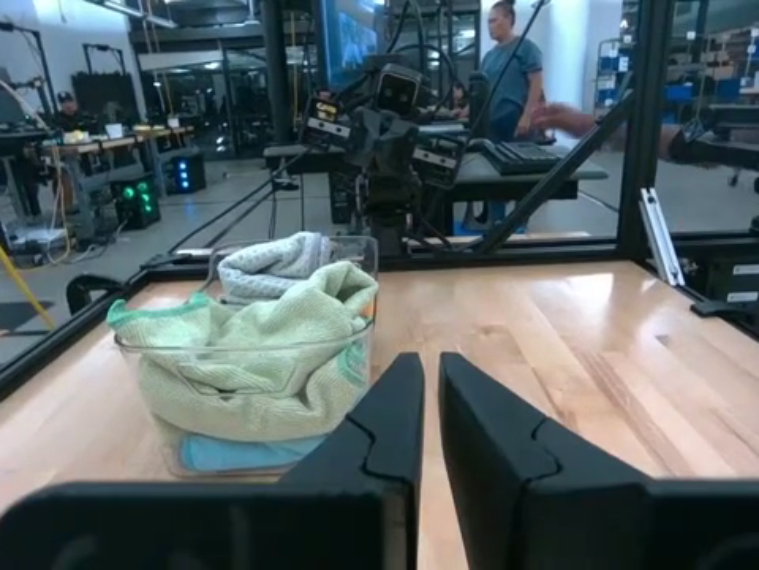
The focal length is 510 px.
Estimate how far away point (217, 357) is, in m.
0.314
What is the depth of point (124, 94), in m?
4.916
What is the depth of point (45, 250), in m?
3.894
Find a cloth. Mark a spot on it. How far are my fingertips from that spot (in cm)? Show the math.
Where the fingertips would meet: at (431, 379), depth ≈ 11.0 cm
Cloth: at (264, 268), depth ≈ 44.8 cm
Ahead = object depth − fingertip depth = 44.8 − 11.0 = 33.8 cm
Right of the fingertips ≈ -11.4 cm
Down from the fingertips ≈ -3.8 cm
Distance = √(ahead² + right² + down²) = √(33.8² + (-11.4)² + (-3.8)²) = 35.9 cm
